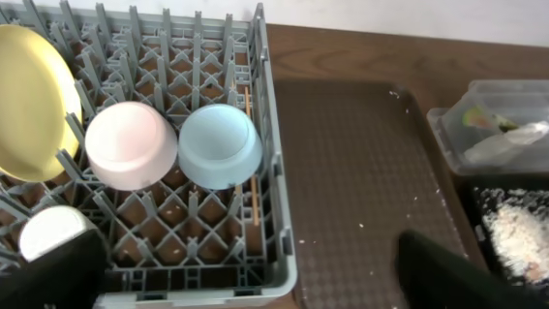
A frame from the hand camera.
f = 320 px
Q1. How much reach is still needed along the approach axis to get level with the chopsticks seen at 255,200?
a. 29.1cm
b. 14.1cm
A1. a

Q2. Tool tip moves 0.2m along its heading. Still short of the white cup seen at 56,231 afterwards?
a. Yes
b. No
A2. b

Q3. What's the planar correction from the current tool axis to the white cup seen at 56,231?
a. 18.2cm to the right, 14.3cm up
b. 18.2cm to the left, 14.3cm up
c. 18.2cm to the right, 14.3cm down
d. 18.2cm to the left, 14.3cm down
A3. d

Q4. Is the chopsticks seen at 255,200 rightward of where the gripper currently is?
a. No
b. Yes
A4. b

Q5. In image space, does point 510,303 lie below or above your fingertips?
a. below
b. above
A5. a

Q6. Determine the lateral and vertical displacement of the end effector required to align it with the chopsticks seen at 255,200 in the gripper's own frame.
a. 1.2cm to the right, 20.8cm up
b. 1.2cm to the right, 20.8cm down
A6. b

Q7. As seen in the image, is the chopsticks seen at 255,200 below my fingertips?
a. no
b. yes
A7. a

